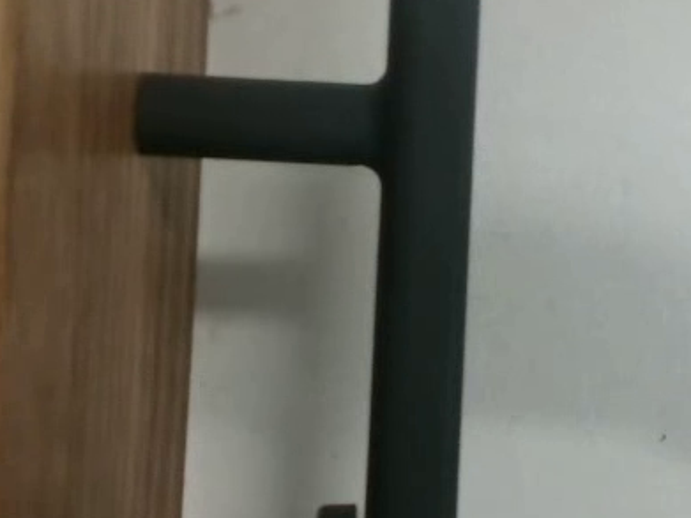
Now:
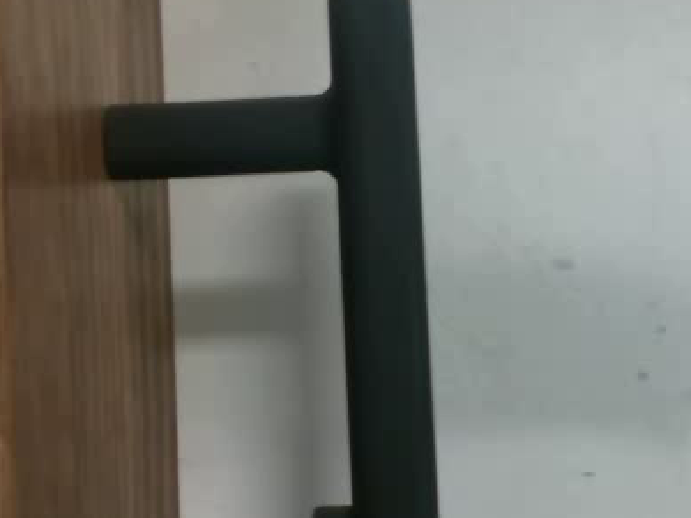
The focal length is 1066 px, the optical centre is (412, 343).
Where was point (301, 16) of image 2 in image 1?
out of view
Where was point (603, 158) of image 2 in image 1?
out of view
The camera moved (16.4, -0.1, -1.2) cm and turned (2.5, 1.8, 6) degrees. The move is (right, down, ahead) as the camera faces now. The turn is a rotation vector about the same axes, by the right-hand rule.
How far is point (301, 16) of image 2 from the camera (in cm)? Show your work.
Same point in image 1: out of view, so can't triangulate
Estimated depth ≈ 26.6 cm
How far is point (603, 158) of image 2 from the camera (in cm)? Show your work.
Same point in image 1: out of view, so can't triangulate
Estimated depth ≈ 26.5 cm
